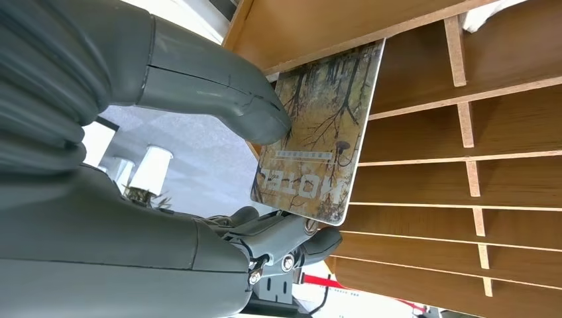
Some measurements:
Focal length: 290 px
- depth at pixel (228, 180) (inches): 119
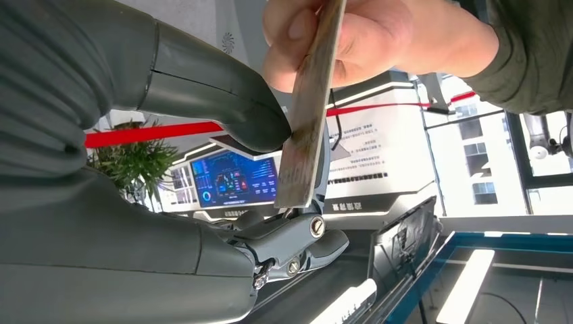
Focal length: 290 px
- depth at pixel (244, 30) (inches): 47
